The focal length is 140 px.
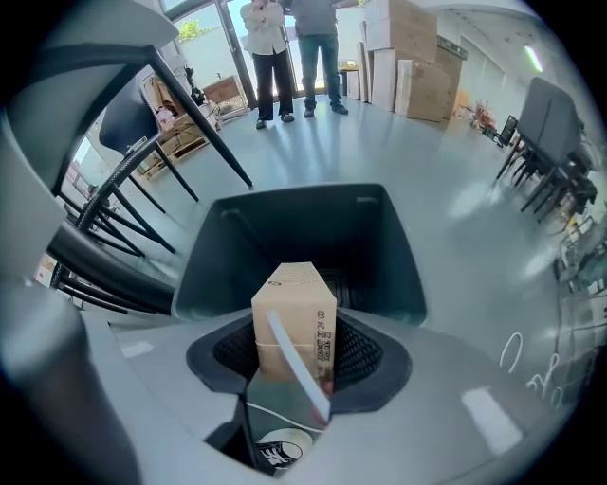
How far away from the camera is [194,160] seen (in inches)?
44.29

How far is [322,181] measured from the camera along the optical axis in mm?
605

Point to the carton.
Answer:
[296,318]

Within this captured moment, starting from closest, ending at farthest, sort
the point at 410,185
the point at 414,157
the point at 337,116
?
1. the point at 410,185
2. the point at 414,157
3. the point at 337,116

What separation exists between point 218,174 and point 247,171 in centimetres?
23.9

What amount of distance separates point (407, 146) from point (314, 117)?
3.070 ft

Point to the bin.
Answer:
[284, 237]

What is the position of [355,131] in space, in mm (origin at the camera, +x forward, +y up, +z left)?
(879, 785, -391)

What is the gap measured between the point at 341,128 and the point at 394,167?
2.021ft

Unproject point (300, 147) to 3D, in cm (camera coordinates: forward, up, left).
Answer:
(82.4, 57.4, 1.1)

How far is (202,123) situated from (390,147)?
958 millimetres

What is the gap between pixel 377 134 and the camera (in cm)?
81.6

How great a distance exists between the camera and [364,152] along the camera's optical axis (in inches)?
27.57

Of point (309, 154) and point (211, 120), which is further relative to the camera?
point (211, 120)

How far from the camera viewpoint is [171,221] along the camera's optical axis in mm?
662

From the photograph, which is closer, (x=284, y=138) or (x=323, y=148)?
(x=323, y=148)

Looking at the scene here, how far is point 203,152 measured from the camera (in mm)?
1212

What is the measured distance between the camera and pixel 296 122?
1.146m

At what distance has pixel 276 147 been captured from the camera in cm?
88.3
